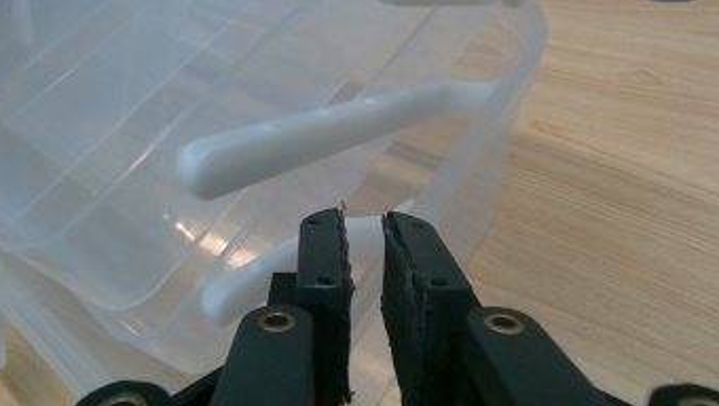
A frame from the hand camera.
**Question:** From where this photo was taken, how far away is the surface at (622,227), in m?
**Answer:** approx. 0.223 m

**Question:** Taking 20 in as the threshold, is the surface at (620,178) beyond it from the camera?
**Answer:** no

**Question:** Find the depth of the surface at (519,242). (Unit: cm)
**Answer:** approx. 22.5 cm

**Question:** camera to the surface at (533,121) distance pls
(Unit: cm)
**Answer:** approx. 27.0 cm

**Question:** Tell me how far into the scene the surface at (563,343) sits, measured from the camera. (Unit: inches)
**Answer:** approx. 7.7 in

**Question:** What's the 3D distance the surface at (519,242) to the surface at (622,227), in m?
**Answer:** approx. 0.047 m

